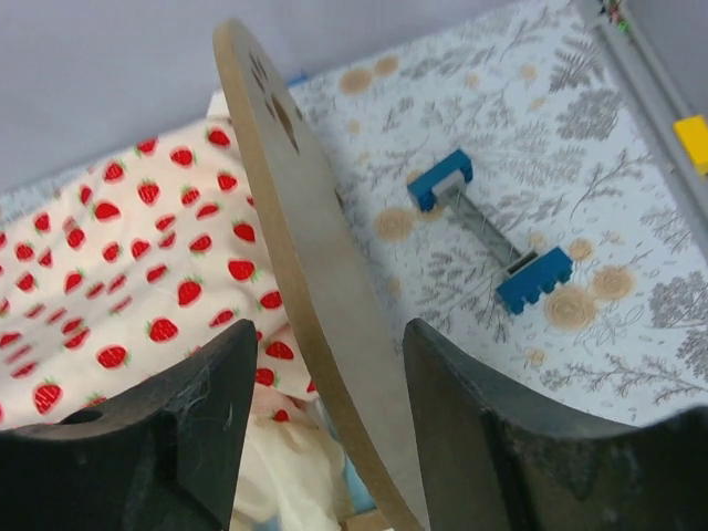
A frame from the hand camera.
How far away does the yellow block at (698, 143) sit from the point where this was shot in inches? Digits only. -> 18.1
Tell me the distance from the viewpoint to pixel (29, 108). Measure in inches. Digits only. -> 22.5
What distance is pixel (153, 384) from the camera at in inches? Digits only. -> 3.6
